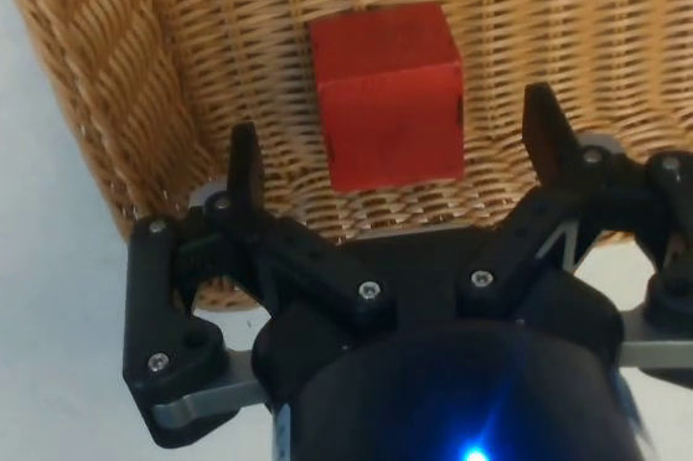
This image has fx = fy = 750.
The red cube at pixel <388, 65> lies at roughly 26 centimetres from the camera.
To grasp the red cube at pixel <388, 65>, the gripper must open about 5 centimetres.
